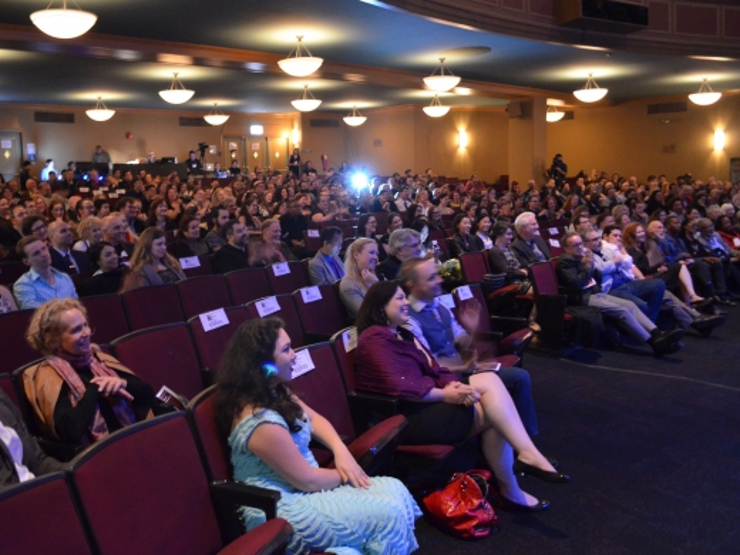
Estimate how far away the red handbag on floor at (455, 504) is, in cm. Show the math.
Opposite edges: (423, 507), (493, 507)
Physical span ≈ 26.6 cm
Span in pixels = 493 − 423 = 70 px
Focal length ≈ 650 px
Distance from the camera = focal length × physical span ÷ span in pixels = 650 × 26.6 ÷ 70 = 247.0 cm
